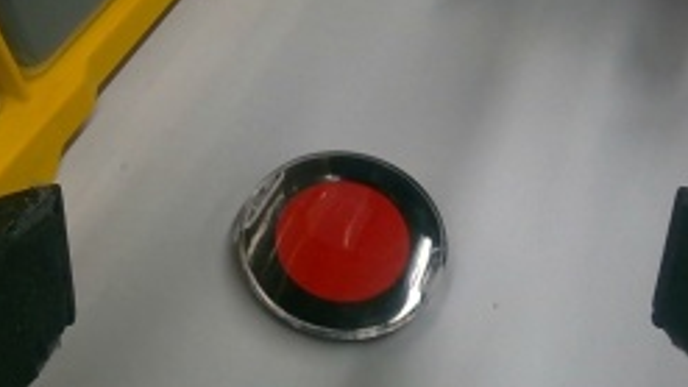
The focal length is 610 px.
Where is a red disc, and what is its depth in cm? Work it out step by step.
Position in the image: (344, 243)
Endpoints: (277, 242), (408, 242)
Apparent size = 408 − 277 = 131 px
Physical size ≈ 3.9 cm
Depth = focal length × physical size ÷ apparent size = 610 × 3.9 ÷ 131 = 18.2 cm
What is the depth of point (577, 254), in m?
0.188
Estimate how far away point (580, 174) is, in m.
0.206
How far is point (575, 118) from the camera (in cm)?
22.1
